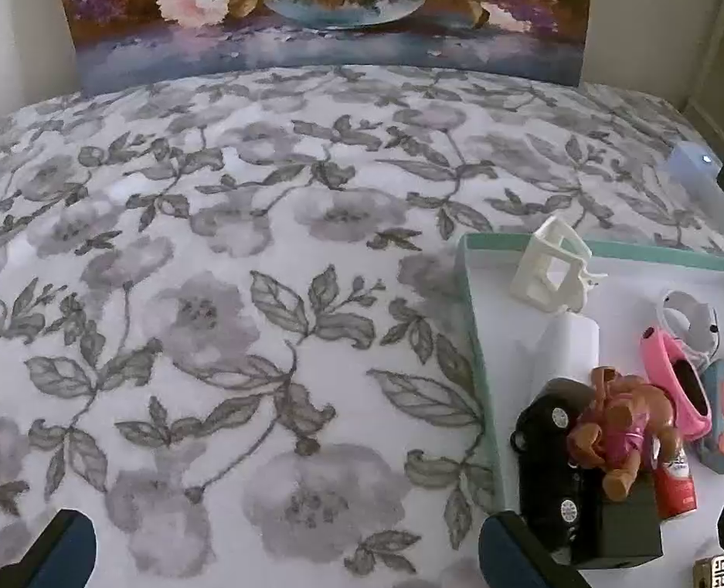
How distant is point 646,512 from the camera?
183 millimetres

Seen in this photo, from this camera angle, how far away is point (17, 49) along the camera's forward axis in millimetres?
468

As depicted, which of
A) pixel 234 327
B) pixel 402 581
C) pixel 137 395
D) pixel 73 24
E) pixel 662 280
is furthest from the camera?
pixel 73 24

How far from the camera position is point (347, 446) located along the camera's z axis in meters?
0.23

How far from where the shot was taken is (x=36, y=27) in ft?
1.50

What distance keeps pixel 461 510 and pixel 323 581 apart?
0.249ft

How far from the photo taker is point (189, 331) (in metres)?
0.27

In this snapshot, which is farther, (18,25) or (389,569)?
(18,25)

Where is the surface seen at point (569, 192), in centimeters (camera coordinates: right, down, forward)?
(17.9, -9.2, 37.6)

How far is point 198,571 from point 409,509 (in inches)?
4.19

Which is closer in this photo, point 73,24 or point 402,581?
point 402,581

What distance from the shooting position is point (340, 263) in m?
0.31

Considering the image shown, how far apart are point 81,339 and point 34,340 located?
0.131ft

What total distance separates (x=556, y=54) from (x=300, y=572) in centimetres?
58.9

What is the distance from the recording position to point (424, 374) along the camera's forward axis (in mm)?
260

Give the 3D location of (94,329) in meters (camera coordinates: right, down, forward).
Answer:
(-0.169, 0.018, 0.269)

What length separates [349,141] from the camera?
0.40m

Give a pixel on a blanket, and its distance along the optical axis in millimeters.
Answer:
[131, 391], 243 millimeters
